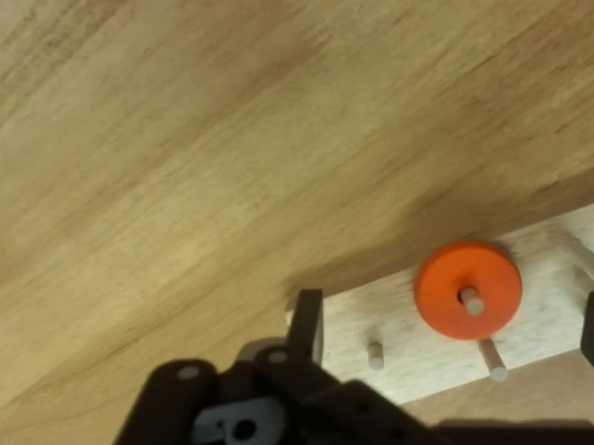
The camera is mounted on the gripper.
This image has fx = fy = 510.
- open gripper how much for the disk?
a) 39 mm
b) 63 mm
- a) 39 mm
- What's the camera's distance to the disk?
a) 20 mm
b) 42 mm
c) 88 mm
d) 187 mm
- d) 187 mm
